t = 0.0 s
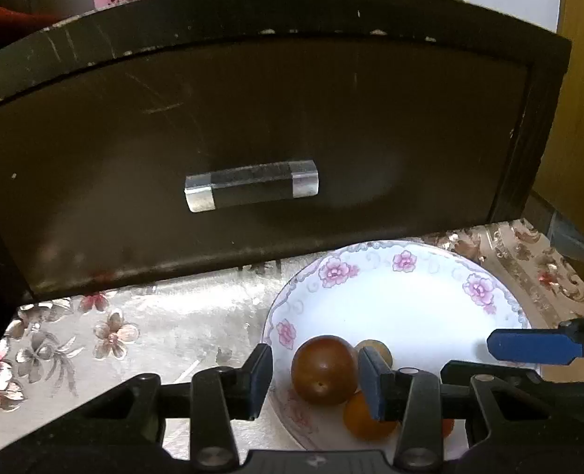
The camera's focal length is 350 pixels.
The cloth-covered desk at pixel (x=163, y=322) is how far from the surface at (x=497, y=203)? ~12.5 inches
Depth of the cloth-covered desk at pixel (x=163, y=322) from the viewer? ~9.9 inches
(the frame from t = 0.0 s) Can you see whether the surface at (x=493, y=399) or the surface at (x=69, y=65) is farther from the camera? the surface at (x=69, y=65)
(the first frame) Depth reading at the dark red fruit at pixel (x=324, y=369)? ~7.0 inches
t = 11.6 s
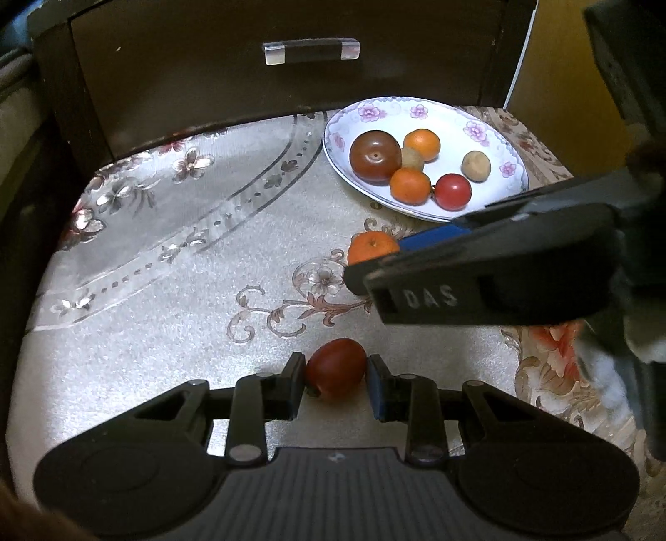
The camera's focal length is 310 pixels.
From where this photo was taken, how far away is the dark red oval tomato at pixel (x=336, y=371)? ~5.5 inches
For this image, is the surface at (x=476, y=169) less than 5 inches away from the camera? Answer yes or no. no
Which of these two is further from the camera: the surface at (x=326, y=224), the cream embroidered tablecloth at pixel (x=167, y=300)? the surface at (x=326, y=224)
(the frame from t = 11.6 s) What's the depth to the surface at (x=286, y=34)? ~8.4 inches
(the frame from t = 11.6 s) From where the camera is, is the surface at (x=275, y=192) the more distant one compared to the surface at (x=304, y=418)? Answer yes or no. yes
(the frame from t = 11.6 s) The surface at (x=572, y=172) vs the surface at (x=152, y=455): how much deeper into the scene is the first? ~21.9 inches
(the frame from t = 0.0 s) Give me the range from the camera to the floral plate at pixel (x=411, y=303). ~9.8 inches
